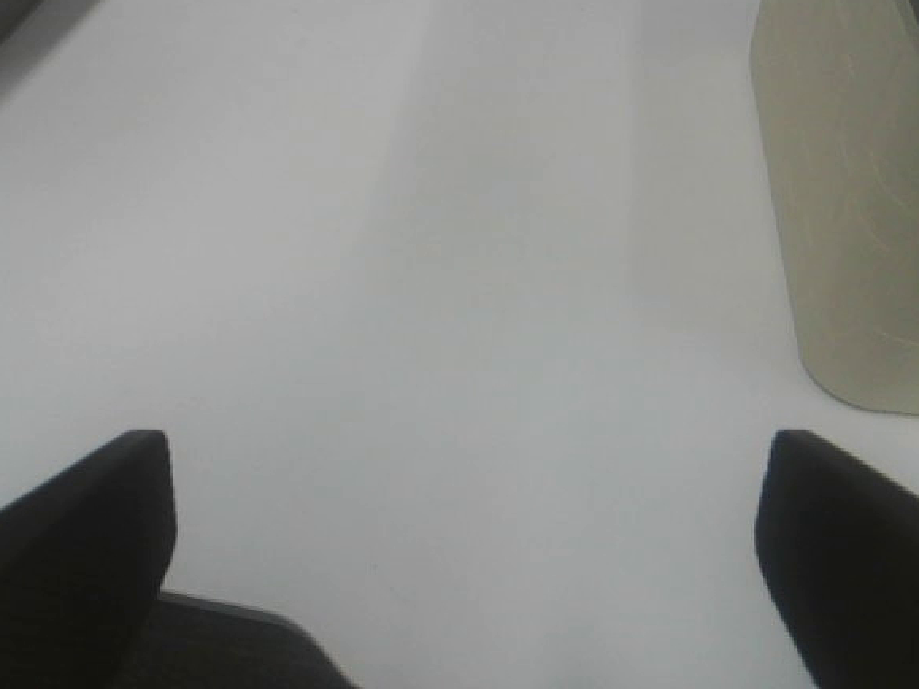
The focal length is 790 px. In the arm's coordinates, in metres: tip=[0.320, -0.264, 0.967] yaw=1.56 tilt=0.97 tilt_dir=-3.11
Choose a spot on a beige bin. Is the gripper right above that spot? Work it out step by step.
Beige bin: pixel (864, 45)
Where the gripper would land: below the picture
Offset right in the picture ≈ 0.165 m
Offset up in the picture ≈ 0.227 m
Picture right, in the arm's axes = (cos(yaw), sin(yaw)) = (cos(1.56), sin(1.56)) = (0.011, 1.000)
Picture up, in the arm's axes = (-sin(yaw), cos(yaw)) = (-1.000, 0.011)
Move = offset right × picture right + offset up × picture up = 0.165 × (0.011, 1.000) + 0.227 × (-1.000, 0.011) = (-0.225, 0.167) m
Goal = tip + move = (0.320, -0.264) + (-0.225, 0.167) = (0.095, -0.097) m
Distance to move = √((-0.225)² + 0.167²) = 0.280 m
Lined up (within 0.02 m)? 0.280 ≥ 0.02, so no
